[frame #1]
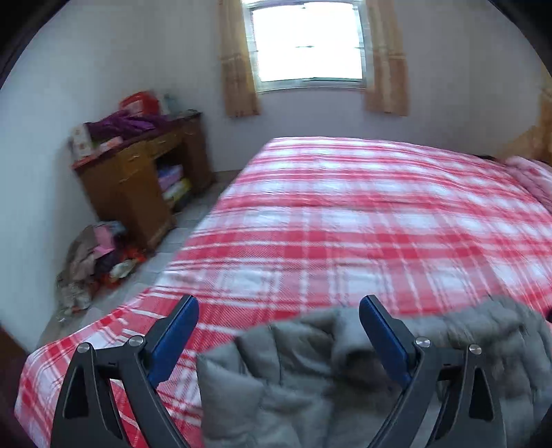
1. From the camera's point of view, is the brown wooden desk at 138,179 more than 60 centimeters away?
yes
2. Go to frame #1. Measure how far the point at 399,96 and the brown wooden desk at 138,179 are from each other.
about 198.4 centimeters
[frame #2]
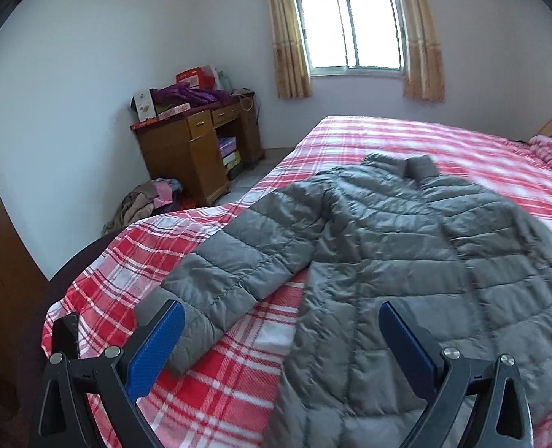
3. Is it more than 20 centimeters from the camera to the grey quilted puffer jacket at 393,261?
yes
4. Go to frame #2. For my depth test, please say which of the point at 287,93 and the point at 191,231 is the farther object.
the point at 287,93
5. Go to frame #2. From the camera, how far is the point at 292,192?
about 42.7 centimeters
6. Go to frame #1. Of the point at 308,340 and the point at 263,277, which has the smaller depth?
the point at 308,340
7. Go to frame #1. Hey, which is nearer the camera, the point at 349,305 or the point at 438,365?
the point at 438,365
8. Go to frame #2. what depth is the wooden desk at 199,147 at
about 151.5 centimeters
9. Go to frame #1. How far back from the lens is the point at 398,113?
about 128.5 centimeters
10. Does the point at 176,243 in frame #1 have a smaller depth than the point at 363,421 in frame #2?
no
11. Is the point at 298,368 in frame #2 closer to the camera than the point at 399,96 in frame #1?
yes
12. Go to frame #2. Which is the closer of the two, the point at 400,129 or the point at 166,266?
the point at 166,266
